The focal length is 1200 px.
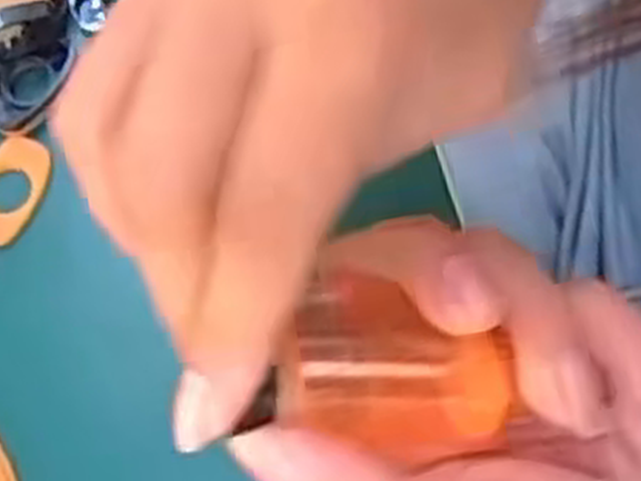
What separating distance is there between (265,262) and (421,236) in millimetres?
49

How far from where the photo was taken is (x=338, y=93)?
7.60 inches

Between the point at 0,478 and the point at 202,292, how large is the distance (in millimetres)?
153

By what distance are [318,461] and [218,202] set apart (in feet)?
0.17

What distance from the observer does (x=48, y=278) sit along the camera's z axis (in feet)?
1.15

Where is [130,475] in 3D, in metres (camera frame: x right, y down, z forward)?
(-0.053, 0.065, 0.340)

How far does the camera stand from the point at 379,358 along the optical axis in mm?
240

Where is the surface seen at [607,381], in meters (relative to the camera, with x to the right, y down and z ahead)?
(0.057, 0.028, 0.241)

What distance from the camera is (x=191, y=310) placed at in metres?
0.21

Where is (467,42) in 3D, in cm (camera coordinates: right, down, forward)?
(2.6, -3.5, 20.9)

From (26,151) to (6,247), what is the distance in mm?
29

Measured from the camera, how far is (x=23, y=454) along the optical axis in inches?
13.36

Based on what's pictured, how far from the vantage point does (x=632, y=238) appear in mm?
446

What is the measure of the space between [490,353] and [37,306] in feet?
0.53

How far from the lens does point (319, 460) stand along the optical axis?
0.22 m

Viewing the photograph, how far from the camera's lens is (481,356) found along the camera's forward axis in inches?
9.39

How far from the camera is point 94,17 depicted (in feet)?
1.20
